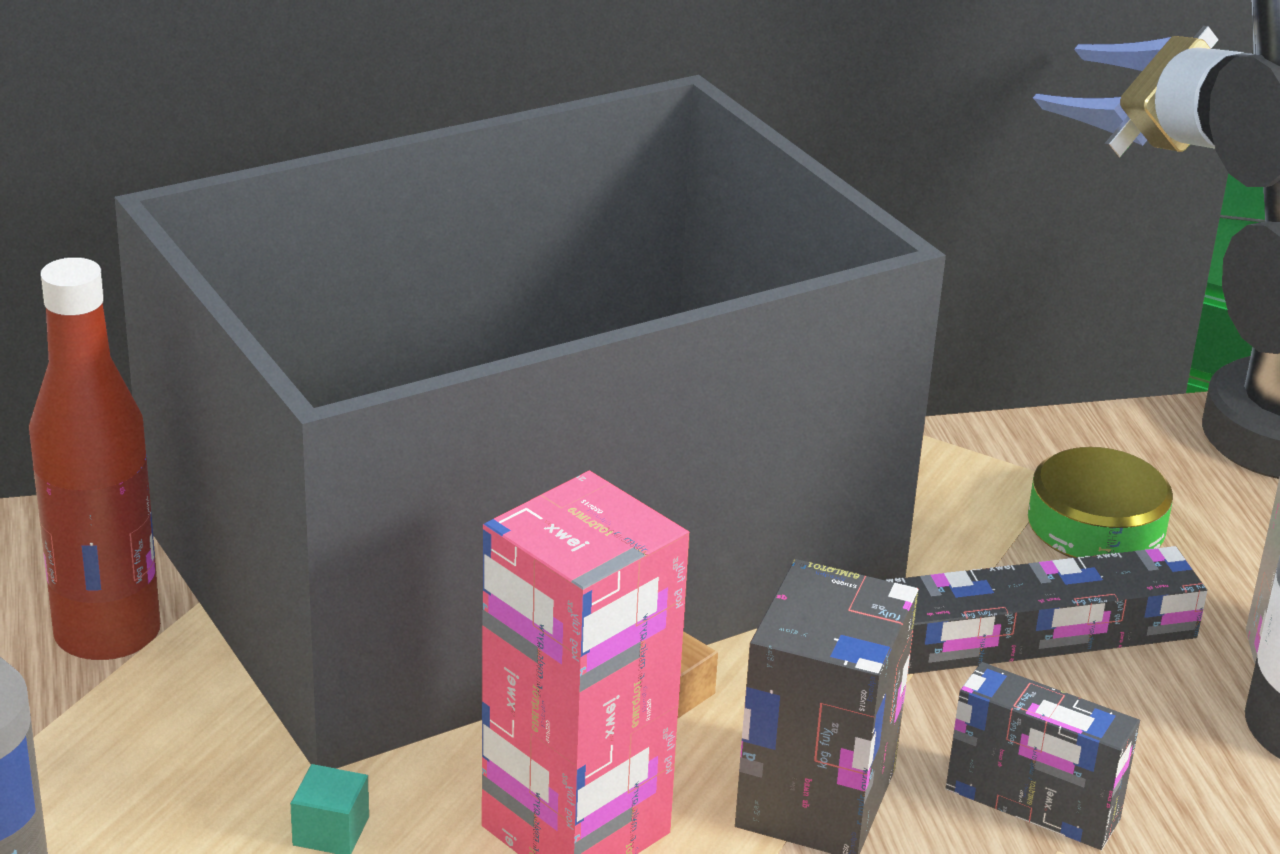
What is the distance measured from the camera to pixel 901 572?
142.0cm

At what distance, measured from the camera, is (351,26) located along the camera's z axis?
5.364ft

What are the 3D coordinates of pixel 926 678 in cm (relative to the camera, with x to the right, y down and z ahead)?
(16.2, 14.2, 134.7)

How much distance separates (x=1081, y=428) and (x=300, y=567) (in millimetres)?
602

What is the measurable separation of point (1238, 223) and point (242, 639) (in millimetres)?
1387

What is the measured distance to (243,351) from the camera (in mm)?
1192

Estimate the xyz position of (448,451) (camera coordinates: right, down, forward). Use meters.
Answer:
(-0.096, 0.012, 1.193)

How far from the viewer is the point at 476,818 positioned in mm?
1234

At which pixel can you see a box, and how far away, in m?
(1053, 608), 1.346 m

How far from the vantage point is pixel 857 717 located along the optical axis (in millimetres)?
1170

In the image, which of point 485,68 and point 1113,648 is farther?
point 485,68

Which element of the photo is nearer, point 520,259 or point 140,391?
point 140,391

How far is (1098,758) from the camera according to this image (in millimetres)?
1206

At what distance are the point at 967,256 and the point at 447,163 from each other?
22.43 inches

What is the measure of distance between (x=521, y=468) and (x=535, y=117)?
0.293 meters

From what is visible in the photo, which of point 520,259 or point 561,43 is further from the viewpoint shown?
point 561,43

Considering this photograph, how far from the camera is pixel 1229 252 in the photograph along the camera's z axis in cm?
151.6

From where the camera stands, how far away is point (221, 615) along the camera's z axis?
134.4 cm
